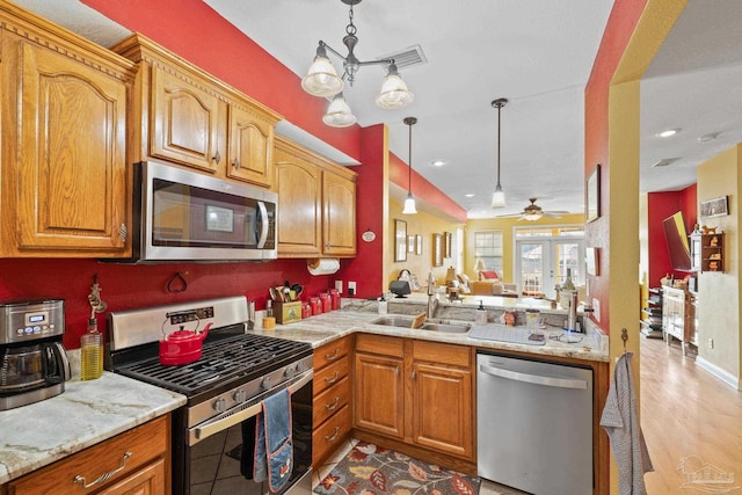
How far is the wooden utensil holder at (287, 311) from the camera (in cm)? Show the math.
Endpoints: (272, 312), (302, 312)
Real span ~ 23.0 cm
Span in the image = 302 - 272 = 30 px
Focal length ~ 330 px
Distance = focal length * real span / span in the image = 330 * 23.0 / 30 = 253.0 cm
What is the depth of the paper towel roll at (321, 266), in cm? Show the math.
Endpoints: (307, 267), (340, 265)
Real span ~ 29.5 cm
Span in the image = sqrt((340 - 307)**2 + (267 - 265)**2) = 33 px
Distance = focal length * real span / span in the image = 330 * 29.5 / 33 = 295.0 cm
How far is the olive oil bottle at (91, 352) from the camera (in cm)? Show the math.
Endpoints: (91, 317), (91, 380)
Real span ~ 27.0 cm
Span in the image = 380 - 317 = 63 px
Distance = focal length * real span / span in the image = 330 * 27.0 / 63 = 141.4 cm
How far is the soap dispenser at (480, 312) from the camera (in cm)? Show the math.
Endpoints: (481, 300), (481, 324)
Real span ~ 19.7 cm
Span in the image = 324 - 300 = 24 px
Distance = focal length * real span / span in the image = 330 * 19.7 / 24 = 270.9 cm
